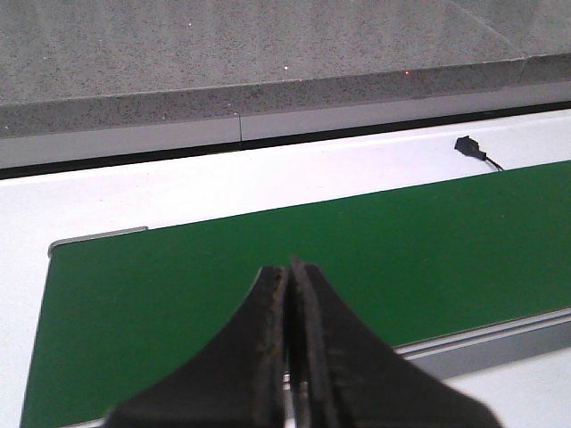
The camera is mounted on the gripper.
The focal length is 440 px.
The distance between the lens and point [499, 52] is 58 centimetres.
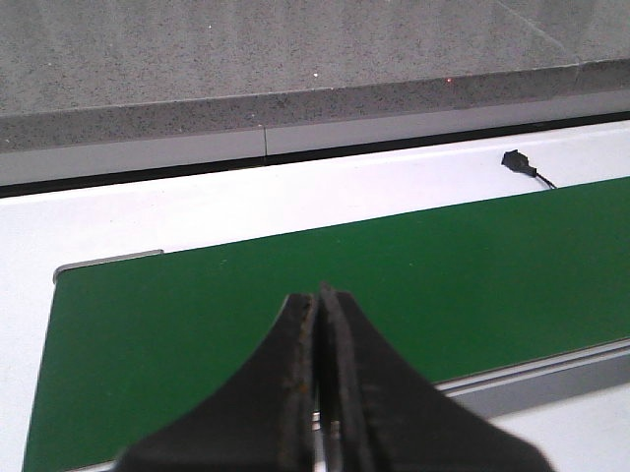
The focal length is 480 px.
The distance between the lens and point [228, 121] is 52 centimetres.
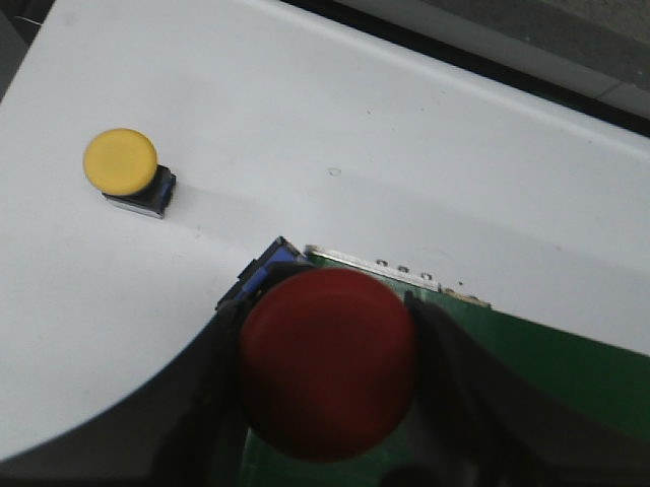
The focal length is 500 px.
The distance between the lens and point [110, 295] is 33 centimetres.
